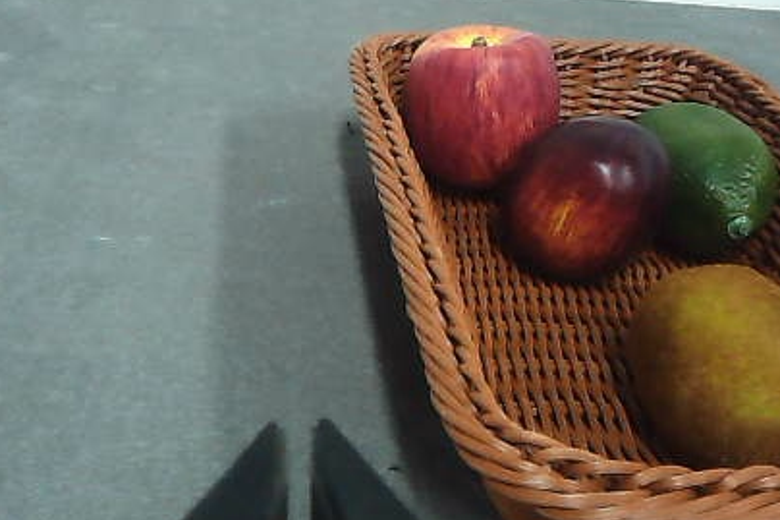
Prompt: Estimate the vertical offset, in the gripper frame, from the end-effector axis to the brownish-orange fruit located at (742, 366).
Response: down 0.053 m

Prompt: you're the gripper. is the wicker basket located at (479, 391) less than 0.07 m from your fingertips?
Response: no

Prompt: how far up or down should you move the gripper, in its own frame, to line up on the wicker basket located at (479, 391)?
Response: down 0.039 m

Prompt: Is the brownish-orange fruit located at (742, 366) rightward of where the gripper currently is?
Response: yes

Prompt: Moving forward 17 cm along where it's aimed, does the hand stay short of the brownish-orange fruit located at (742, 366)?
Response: no

